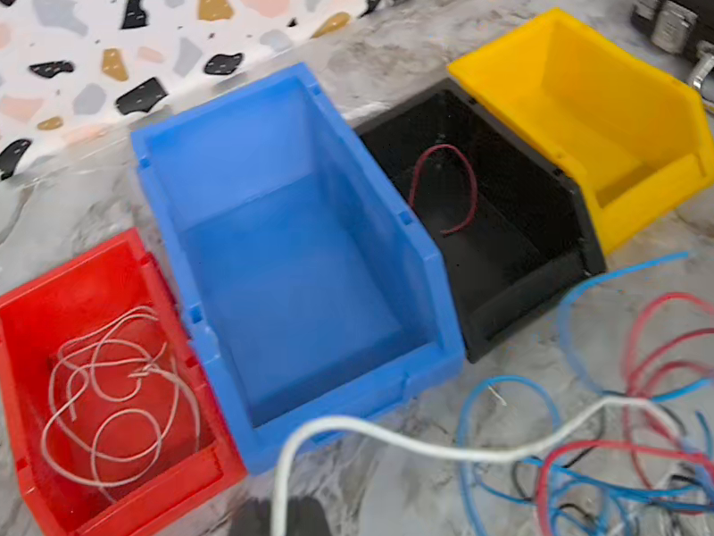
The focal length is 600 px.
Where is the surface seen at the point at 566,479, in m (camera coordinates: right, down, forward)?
(0.127, 0.121, 0.416)

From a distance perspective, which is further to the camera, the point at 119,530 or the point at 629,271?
the point at 629,271

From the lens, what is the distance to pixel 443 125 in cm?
52.0

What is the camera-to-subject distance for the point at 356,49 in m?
0.645

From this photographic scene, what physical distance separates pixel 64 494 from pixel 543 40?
498 mm

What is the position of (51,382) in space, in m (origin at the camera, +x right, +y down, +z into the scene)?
(-0.223, 0.077, 0.421)

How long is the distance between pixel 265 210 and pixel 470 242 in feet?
0.580

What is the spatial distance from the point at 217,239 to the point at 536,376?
0.270 meters

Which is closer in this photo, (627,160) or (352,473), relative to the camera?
(352,473)

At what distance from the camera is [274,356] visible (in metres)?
0.459

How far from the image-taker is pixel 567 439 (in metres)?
0.430

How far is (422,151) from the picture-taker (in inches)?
20.89

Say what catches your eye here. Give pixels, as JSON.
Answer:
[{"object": "white cable", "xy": [405, 441]}]

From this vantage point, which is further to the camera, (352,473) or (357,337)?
(357,337)

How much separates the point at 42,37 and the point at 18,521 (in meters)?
0.386

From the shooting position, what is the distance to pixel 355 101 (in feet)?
1.976

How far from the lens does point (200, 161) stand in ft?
1.547

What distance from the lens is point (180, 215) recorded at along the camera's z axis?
0.501m
